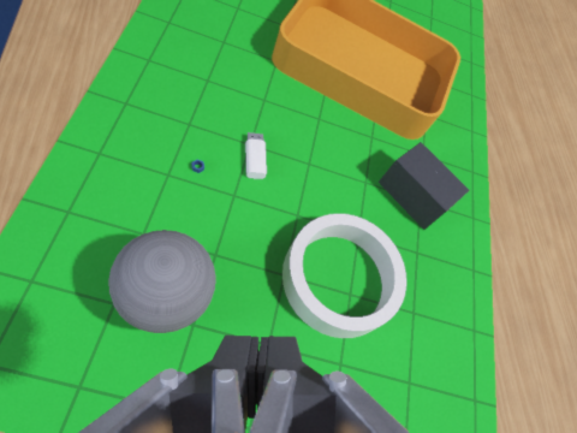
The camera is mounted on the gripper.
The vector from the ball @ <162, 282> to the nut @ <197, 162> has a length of 14.3 cm.
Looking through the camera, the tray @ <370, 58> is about 49.7 cm away.
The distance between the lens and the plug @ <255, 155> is 38.9 cm.
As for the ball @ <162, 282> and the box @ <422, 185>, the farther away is the box.
